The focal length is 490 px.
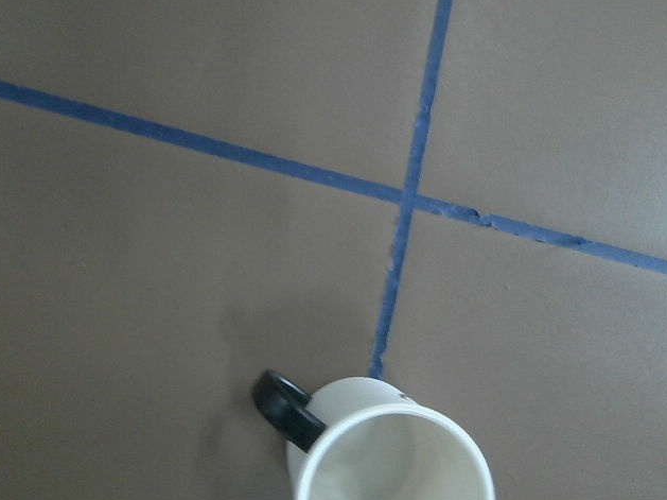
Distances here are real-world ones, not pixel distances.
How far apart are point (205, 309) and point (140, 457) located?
0.101 meters

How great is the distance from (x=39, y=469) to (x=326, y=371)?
0.188 meters

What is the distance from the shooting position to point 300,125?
32.6cm

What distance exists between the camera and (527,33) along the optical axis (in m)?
0.353

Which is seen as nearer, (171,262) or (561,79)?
(171,262)

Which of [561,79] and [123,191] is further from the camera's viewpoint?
[561,79]

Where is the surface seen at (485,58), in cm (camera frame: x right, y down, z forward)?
(10.8, -13.6, 35.1)

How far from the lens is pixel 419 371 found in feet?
1.134

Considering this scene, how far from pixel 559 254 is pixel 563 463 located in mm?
150

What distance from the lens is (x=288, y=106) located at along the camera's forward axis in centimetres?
32.6

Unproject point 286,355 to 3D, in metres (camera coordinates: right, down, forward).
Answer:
(-0.031, 0.069, 0.322)

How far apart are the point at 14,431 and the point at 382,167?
286mm

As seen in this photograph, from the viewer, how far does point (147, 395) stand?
311mm

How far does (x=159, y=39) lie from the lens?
1.040 ft

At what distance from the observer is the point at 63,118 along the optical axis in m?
0.311

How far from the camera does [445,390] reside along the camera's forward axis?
0.346m

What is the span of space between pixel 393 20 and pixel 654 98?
0.654 ft

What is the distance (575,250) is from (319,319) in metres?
0.191

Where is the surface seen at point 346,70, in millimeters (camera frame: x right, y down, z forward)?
(9, -120, 331)

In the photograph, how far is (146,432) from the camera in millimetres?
311

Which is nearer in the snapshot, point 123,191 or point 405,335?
point 123,191
